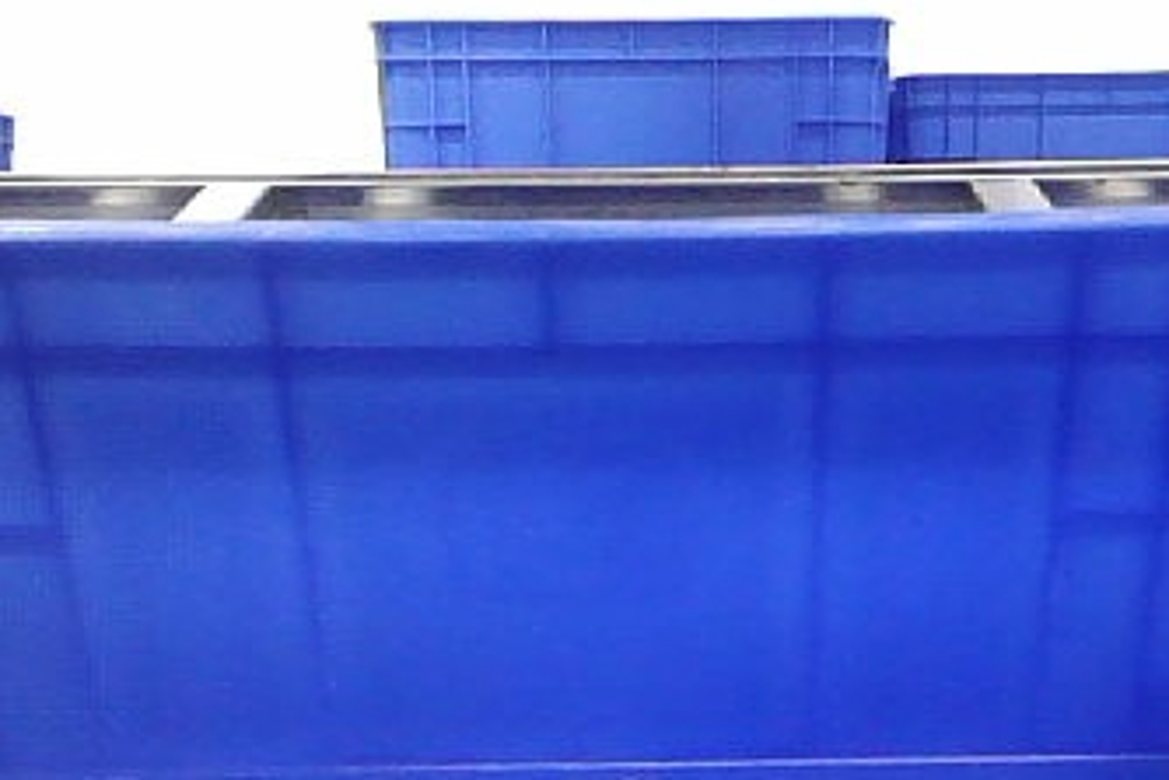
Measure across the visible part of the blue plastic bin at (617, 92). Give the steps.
Physical span ≈ 36.7 cm
Opposite edges: (383, 95), (887, 90)
Apparent span = sqrt((887 - 383)^2 + (95 - 90)^2) = 504 px
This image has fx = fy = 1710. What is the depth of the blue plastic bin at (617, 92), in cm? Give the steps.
Distance = focal length * physical span / apparent span = 1710 * 36.7 / 504 = 124.5 cm
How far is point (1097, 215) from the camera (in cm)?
41.8
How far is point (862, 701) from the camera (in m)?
0.472
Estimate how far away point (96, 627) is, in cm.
46.0
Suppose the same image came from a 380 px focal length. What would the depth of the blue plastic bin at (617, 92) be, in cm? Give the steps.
Distance = focal length * physical span / apparent span = 380 * 36.7 / 504 = 27.7 cm
